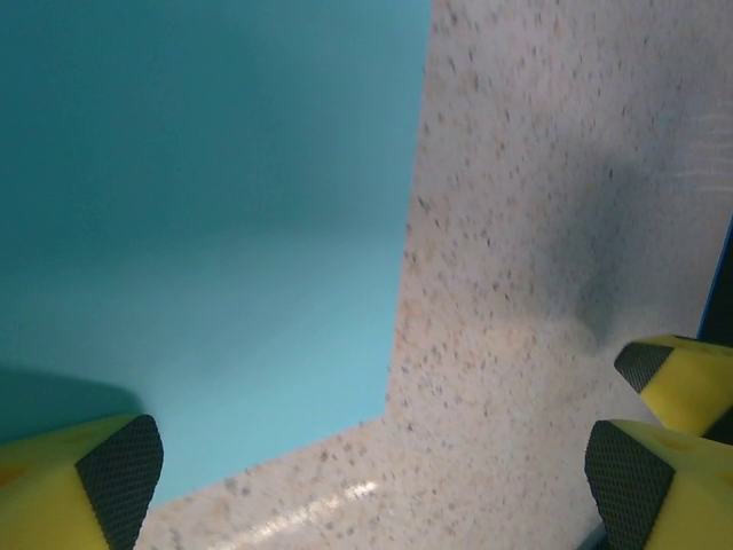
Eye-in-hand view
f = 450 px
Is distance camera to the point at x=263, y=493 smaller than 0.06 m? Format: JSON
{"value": false}
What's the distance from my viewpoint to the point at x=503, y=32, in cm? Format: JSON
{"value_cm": 14.7}
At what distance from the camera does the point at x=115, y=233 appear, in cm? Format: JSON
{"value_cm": 8.3}
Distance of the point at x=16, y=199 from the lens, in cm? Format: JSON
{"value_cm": 7.2}
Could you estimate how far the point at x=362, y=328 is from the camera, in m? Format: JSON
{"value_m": 0.133}
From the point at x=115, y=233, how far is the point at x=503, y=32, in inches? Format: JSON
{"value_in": 5.3}
